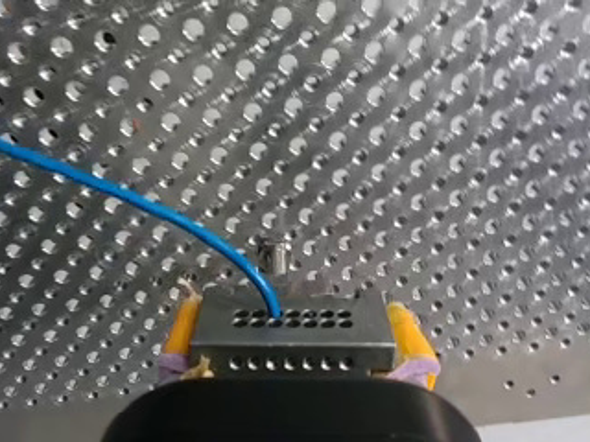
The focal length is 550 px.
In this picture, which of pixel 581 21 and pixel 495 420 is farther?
pixel 495 420

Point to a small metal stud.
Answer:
(275, 251)

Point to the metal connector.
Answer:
[290, 343]

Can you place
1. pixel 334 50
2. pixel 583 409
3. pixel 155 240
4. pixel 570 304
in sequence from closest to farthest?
1. pixel 334 50
2. pixel 155 240
3. pixel 570 304
4. pixel 583 409

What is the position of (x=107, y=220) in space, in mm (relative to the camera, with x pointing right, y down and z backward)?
(-99, 0, -293)

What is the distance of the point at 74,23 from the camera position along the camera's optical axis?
0.239m

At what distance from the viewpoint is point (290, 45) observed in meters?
0.250

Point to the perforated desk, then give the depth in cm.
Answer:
(491, 139), 28.1 cm

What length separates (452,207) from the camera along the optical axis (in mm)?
294

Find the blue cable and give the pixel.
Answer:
[104, 190]

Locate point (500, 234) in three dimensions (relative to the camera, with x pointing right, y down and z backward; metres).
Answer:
(0.112, 0.008, -0.304)

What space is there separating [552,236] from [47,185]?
0.270m

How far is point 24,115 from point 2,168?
3.3cm

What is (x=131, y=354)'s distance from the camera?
0.338 m

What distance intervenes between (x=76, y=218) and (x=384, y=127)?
0.542 ft

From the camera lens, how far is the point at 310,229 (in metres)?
0.295

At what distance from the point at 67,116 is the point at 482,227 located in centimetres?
21.8

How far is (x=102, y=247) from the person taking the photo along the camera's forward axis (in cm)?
30.0

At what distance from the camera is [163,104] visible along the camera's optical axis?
0.854 feet

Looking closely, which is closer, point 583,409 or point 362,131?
point 362,131

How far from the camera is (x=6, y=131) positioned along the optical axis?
0.266m
